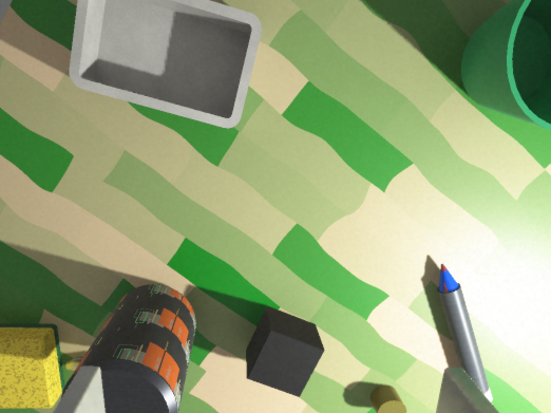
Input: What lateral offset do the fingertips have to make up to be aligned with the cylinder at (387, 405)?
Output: Right: 112 millimetres.
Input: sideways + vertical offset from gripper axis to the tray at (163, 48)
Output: Left: 61 millimetres; up: 116 millimetres.
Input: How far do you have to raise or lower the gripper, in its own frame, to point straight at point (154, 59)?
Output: Up: 109 millimetres.
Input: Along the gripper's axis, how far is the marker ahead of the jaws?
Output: 205 millimetres.
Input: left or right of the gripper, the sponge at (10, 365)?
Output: Left.
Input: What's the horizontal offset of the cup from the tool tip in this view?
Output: Right: 191 millimetres.
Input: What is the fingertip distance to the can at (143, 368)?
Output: 134 millimetres.
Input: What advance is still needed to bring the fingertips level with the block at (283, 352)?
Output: 178 millimetres.
